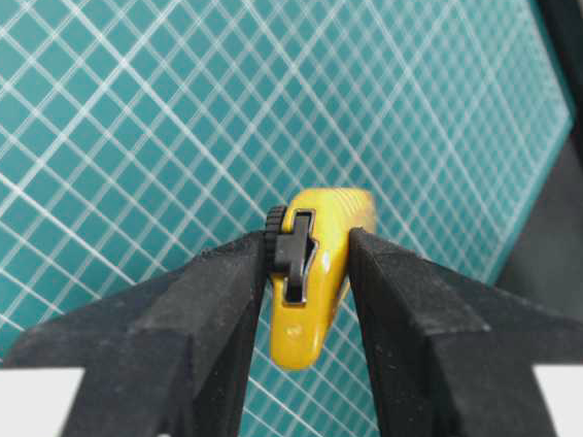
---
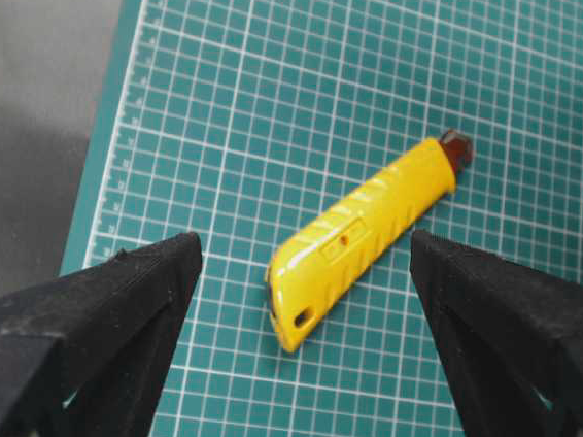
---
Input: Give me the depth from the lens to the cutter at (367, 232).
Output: The distance between the lens and the cutter at (367, 232) is 11.6 in.
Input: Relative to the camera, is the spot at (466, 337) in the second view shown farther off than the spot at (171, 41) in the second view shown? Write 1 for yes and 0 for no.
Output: 0
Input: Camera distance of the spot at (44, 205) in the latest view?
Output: Seen from the camera, the spot at (44, 205) in the latest view lies at a depth of 10.9 in.
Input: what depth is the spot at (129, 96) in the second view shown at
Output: The z-distance from the camera to the spot at (129, 96) in the second view shown is 11.5 in.
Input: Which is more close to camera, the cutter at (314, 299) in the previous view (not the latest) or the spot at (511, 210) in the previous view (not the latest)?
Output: The cutter at (314, 299) in the previous view (not the latest) and the spot at (511, 210) in the previous view (not the latest) differ in depth, and the closer of them is the cutter at (314, 299) in the previous view (not the latest).
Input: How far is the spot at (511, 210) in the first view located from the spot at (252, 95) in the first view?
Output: The distance of the spot at (511, 210) in the first view from the spot at (252, 95) in the first view is about 7.6 in.
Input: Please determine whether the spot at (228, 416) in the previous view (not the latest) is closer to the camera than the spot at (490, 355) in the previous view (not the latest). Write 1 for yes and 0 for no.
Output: 0
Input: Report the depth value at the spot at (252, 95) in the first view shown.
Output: The spot at (252, 95) in the first view shown has a depth from the camera of 9.1 in.
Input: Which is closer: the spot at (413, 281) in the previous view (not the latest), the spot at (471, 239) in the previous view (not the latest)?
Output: Out of the spot at (413, 281) in the previous view (not the latest) and the spot at (471, 239) in the previous view (not the latest), closest to the camera is the spot at (413, 281) in the previous view (not the latest).
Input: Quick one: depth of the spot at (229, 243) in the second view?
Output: Looking through the camera, the spot at (229, 243) in the second view is about 11.6 in away.
